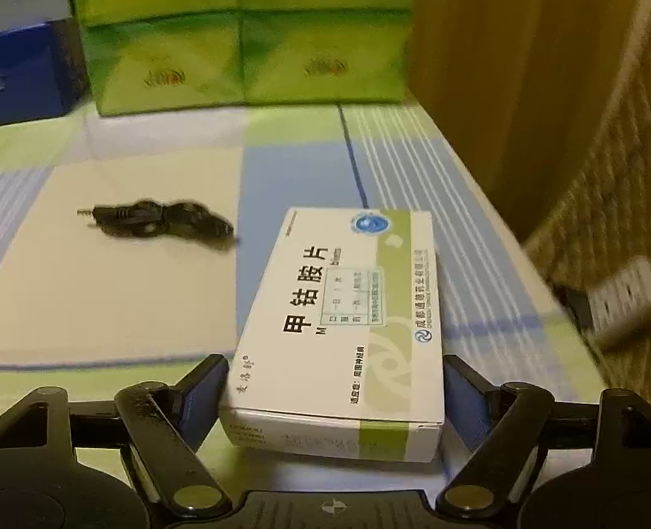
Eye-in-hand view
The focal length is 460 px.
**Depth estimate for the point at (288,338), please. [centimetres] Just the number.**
13.9

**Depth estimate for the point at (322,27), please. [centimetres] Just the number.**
32.0

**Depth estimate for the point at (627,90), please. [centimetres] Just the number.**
54.4

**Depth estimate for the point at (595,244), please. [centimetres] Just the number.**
64.8

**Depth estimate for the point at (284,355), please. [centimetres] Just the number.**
13.4

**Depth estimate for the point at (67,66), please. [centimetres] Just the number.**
34.0

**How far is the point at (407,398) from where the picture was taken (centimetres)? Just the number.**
12.1

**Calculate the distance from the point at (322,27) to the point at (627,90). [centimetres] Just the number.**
50.6

